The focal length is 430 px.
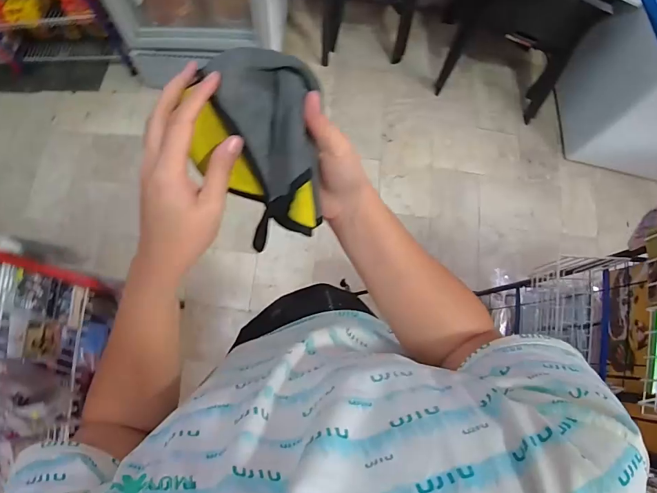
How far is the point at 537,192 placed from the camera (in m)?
1.60

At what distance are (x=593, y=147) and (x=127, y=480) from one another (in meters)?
2.03

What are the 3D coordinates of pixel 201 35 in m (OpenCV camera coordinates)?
(-0.399, -0.689, 1.221)

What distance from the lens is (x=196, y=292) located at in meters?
1.42

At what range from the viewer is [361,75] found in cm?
168.6

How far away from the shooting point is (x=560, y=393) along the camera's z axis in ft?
0.73

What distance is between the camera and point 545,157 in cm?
165.2

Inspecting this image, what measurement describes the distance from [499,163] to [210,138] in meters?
1.56

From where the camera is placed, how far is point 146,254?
0.980ft

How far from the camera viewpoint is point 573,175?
1.62 m

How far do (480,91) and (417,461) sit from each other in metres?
1.80

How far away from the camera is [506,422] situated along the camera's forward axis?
211 millimetres

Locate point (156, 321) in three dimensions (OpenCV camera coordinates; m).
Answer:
(-0.134, 0.062, 0.314)

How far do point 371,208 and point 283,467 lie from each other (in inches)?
9.12

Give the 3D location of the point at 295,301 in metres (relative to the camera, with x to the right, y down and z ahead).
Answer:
(-0.048, 0.082, 0.624)

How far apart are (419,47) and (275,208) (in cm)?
168.3

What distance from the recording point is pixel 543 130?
5.497 feet
